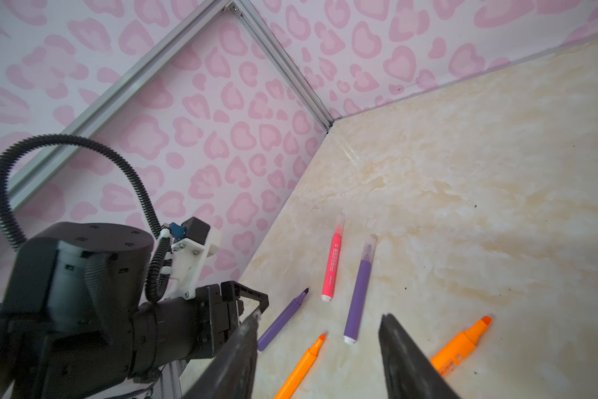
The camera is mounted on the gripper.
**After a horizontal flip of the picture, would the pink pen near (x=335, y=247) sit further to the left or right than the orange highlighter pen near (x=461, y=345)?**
Right.

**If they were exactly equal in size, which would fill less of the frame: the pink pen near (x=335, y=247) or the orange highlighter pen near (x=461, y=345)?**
The pink pen.

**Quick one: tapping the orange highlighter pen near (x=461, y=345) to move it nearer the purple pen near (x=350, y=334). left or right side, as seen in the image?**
Right.

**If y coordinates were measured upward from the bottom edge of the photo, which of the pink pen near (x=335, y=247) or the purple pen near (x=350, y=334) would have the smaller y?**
The purple pen.

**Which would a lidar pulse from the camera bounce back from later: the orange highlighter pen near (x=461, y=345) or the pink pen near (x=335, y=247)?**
The pink pen.

